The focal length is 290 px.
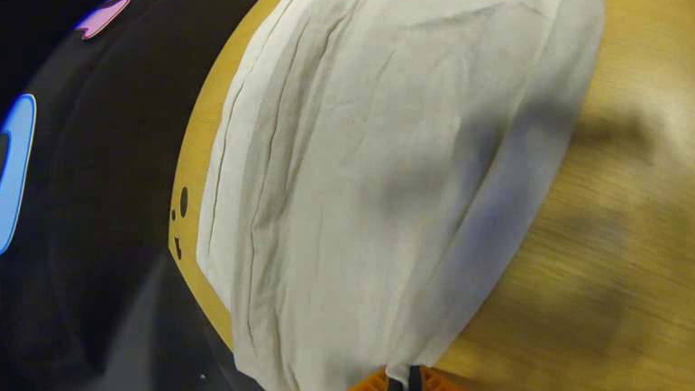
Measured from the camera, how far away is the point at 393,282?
5.54 inches

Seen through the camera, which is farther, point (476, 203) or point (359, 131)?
point (359, 131)

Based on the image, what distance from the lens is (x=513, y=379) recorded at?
0.090m

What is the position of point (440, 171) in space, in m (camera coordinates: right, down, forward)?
(0.043, -0.014, 0.132)

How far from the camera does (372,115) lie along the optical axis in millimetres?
166

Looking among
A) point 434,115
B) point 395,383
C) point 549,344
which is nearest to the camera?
point 549,344

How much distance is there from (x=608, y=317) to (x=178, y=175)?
27.30 inches

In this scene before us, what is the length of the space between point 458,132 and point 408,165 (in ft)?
0.103

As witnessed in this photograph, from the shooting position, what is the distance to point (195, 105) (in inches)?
22.25

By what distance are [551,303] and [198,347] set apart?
2.258 feet

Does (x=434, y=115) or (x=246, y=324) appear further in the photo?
(x=246, y=324)

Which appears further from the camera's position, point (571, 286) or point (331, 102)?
point (331, 102)

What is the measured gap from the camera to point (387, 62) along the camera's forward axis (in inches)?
6.52

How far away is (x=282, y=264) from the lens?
20.3cm

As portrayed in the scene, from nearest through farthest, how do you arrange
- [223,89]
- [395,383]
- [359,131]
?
[395,383]
[359,131]
[223,89]

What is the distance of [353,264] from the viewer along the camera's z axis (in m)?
0.160

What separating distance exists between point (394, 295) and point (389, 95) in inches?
5.01

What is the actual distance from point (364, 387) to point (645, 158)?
17.2 cm

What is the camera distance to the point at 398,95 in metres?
0.155

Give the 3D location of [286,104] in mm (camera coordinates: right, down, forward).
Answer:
(-51, -83, 219)

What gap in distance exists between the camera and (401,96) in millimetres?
154

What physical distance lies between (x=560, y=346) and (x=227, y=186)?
32.5 centimetres

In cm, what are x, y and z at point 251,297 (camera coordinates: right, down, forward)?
(-8.1, 8.7, 20.8)
